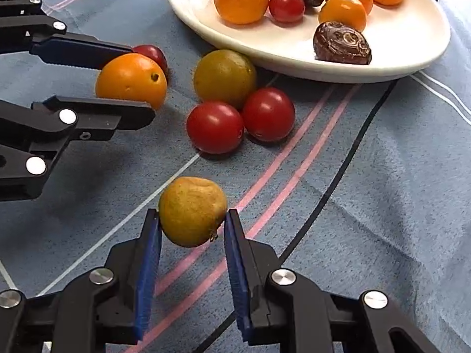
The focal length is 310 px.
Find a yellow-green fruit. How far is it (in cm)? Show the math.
Position in the image: (192, 207)
Edges: (175, 243), (206, 179)
Size in pixels = √((206 - 175)² + (243 - 179)²) = 71 px
Real size ≈ 2.7 cm
Distance = focal length · real size / size in pixels = 310 · 2.7 / 71 = 11.8 cm
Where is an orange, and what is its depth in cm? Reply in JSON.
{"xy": [131, 76], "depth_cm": 15.1}
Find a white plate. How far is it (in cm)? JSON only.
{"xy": [409, 35], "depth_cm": 21.2}
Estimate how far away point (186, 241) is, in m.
0.11
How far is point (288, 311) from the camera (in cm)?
6.8
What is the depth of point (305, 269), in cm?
13.0
